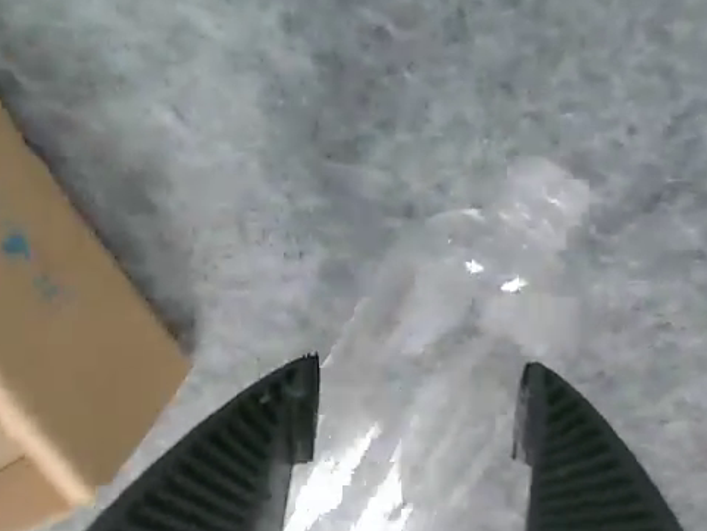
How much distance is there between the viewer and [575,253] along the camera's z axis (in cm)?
15.1

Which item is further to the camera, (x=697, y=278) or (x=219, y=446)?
(x=697, y=278)

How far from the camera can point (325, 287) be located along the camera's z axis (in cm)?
16.3

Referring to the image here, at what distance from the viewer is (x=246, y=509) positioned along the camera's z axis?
0.317ft

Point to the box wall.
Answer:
(11,319)

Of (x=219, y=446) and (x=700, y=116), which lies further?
(x=700, y=116)

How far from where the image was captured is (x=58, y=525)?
0.201 m

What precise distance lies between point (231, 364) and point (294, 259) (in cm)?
3.4

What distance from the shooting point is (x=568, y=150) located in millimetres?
144

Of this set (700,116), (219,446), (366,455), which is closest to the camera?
(219,446)

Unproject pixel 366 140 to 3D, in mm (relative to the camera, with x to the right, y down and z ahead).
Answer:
(3, -28, 149)

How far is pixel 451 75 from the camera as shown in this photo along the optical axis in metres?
0.142

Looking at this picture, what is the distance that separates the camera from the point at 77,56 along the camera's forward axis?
0.153 metres

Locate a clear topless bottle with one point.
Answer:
(474,303)

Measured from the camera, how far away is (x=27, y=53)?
0.155m

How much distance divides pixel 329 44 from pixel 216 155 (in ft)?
0.119

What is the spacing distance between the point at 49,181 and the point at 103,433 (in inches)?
2.41

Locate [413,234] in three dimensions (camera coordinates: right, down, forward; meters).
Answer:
(0.014, -0.007, 0.155)

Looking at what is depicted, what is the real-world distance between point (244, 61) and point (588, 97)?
0.075 meters
